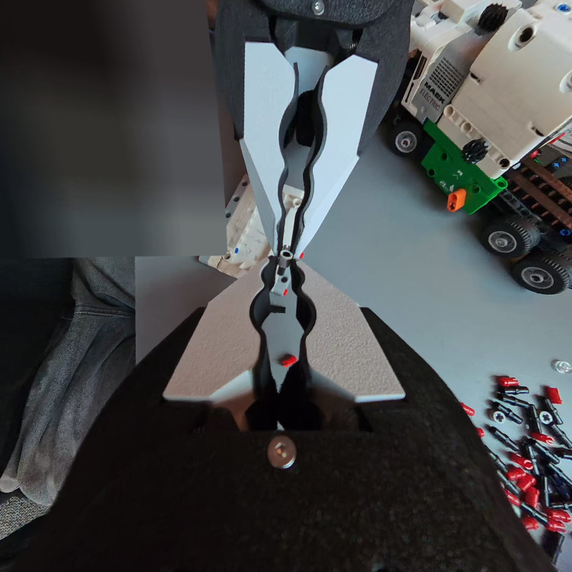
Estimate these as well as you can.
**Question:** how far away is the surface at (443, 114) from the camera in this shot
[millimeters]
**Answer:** 159

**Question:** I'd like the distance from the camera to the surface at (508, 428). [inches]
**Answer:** 6.2

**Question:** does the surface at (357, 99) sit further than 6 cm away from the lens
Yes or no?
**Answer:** Yes

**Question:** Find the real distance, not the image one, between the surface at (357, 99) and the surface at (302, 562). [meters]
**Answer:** 0.162

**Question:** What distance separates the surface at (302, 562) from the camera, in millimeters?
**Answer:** 37

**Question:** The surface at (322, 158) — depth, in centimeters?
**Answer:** 12.6

